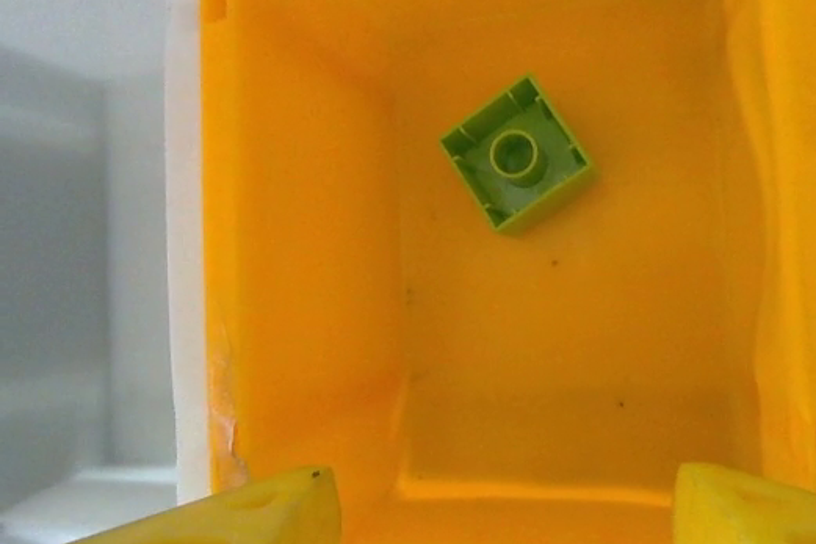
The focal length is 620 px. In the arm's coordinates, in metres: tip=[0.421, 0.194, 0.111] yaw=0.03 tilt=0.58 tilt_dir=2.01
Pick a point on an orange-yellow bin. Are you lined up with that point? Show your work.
Orange-yellow bin: pixel (298, 279)
Spot straight below the gripper: (580, 404)
Error right in the image ≈ -0.057 m
Error up in the image ≈ 0.035 m
Image right, in the arm's axes = (cos(yaw), sin(yaw)) = (cos(0.03), sin(0.03)) = (1.000, 0.030)
Image up, in the arm's axes = (-sin(yaw), cos(yaw)) = (-0.030, 1.000)
Move = error right * image right + error up * image up = -0.057 * (1.000, 0.030) + 0.035 * (-0.030, 1.000) = (-0.058, 0.033) m
Target = tip + move = (0.421, 0.194) + (-0.058, 0.033) = (0.363, 0.227) m
Distance to move = sqrt((-0.058)^2 + 0.033^2) = 0.067 m
Lined up (within 0.02 m)? 0.067 >= 0.02, so no
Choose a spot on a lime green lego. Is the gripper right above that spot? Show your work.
Lime green lego: pixel (517, 154)
Spot straight below the gripper: (580, 404)
Error right in the image ≈ -0.015 m
Error up in the image ≈ 0.071 m
Image right, in the arm's axes = (cos(yaw), sin(yaw)) = (cos(0.03), sin(0.03)) = (1.000, 0.030)
Image up, in the arm's axes = (-sin(yaw), cos(yaw)) = (-0.030, 1.000)
Move = error right * image right + error up * image up = -0.015 * (1.000, 0.030) + 0.071 * (-0.030, 1.000) = (-0.017, 0.071) m
Target = tip + move = (0.421, 0.194) + (-0.017, 0.071) = (0.404, 0.265) m
Distance to move = sqrt((-0.017)^2 + 0.071^2) = 0.073 m
Lined up (within 0.02 m)? 0.073 >= 0.02, so no
